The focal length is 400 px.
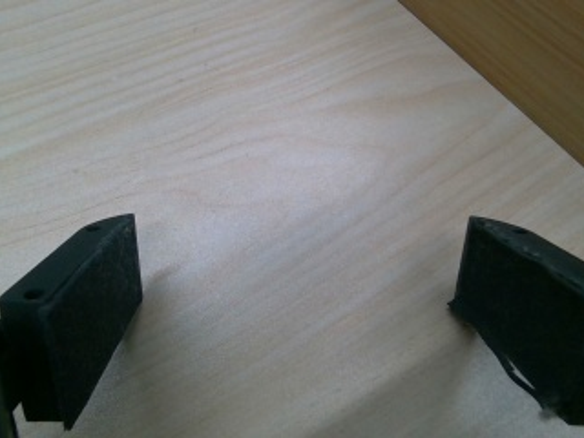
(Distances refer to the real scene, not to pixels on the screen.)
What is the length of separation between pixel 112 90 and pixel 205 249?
70mm

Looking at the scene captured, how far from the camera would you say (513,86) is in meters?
0.132

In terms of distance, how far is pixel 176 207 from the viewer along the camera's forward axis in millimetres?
111

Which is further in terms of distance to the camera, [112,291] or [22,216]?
[22,216]

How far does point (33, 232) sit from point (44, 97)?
0.053 metres

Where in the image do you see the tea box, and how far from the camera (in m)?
(555, 83), 0.120 m

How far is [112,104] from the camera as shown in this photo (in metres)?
0.129

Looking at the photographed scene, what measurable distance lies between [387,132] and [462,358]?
0.069 m

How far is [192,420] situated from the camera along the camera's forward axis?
0.086 metres

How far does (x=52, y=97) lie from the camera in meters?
0.129

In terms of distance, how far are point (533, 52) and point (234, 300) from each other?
0.113 meters

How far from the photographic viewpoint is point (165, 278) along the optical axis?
0.101 m

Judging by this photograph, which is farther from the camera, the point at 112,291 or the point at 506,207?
the point at 506,207

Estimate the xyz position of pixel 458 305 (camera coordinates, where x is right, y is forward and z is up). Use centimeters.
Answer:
(4.1, 10.0, -2.1)

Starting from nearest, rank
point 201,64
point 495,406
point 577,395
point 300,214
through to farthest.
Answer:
point 577,395, point 495,406, point 300,214, point 201,64

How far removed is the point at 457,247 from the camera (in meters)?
0.110

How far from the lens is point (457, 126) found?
0.426ft

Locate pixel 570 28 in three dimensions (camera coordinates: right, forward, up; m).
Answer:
(0.075, 0.111, 0.051)
